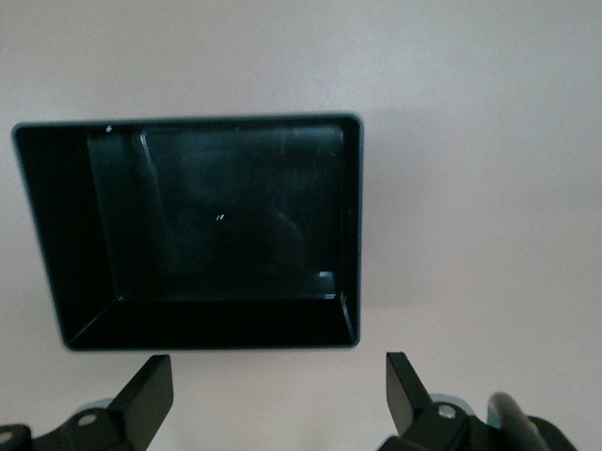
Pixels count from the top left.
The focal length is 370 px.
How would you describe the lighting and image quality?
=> The lighting is soft and rather dim, and the image is slightly grainy.
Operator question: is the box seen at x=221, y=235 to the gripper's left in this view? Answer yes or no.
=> yes
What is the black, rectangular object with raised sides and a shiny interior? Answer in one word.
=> Tray
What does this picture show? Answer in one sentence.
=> An empty black rectangular tray sits on a plain pale surface, with two dark gripper fingers reaching in from the bottom edge.
